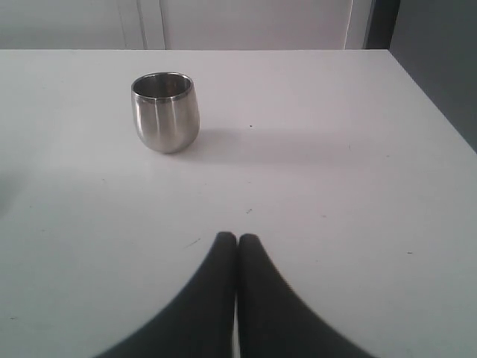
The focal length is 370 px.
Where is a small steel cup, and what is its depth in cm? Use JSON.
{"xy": [165, 100], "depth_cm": 38.6}
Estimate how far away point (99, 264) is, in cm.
31.1
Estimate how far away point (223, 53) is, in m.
0.698
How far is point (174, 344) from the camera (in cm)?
6.1
